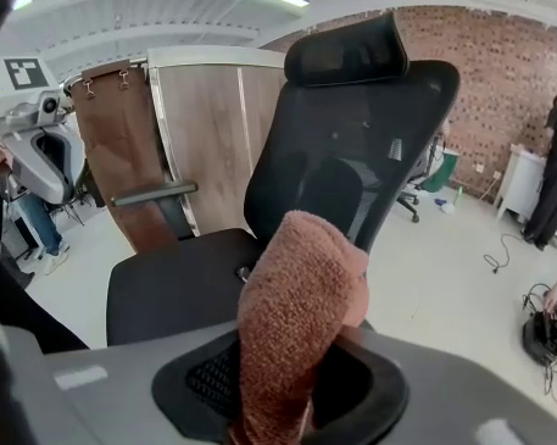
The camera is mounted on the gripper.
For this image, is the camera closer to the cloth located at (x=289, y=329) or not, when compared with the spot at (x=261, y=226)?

yes

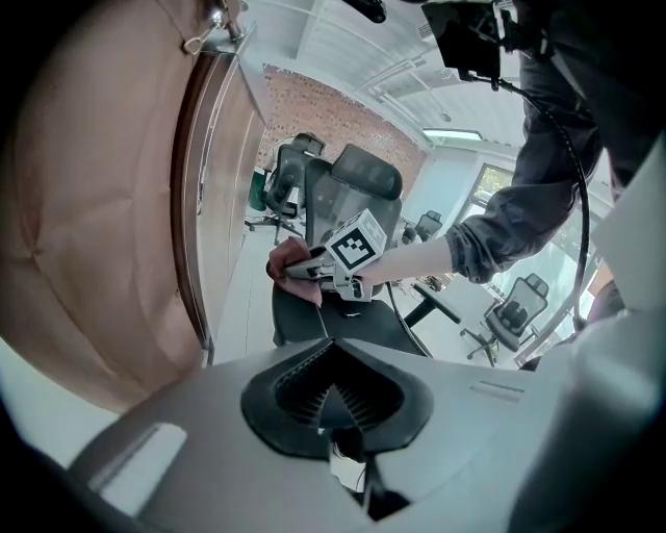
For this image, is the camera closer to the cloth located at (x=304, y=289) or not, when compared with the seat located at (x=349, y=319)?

yes

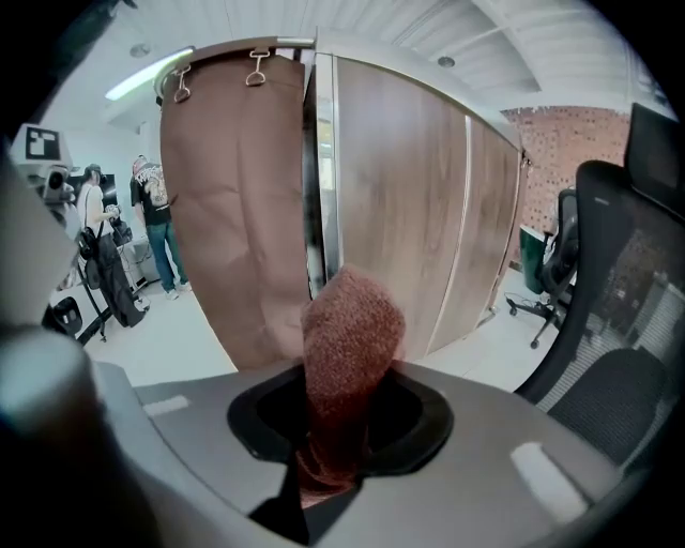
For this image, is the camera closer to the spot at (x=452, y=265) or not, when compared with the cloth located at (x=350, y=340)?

no

